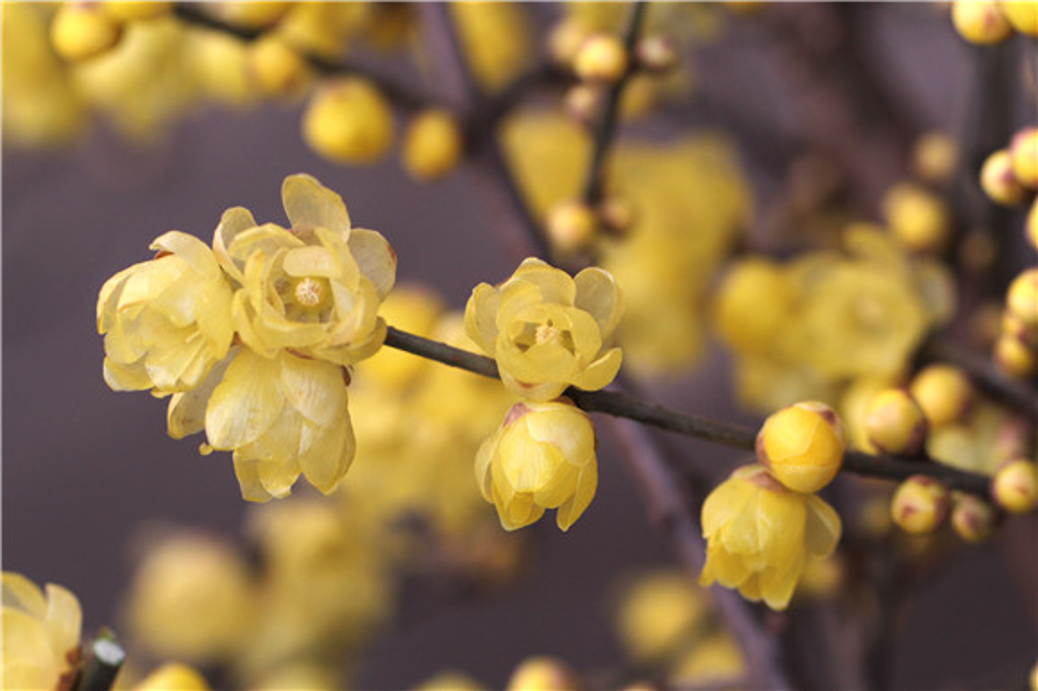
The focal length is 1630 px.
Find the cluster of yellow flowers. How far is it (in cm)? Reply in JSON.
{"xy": [255, 333], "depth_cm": 18.6}
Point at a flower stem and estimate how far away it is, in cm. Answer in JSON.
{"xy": [686, 423], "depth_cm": 19.3}
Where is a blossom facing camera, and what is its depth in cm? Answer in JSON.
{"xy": [306, 278], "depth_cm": 19.7}
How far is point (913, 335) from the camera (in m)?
0.287
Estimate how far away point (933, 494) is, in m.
0.220
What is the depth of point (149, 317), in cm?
19.0
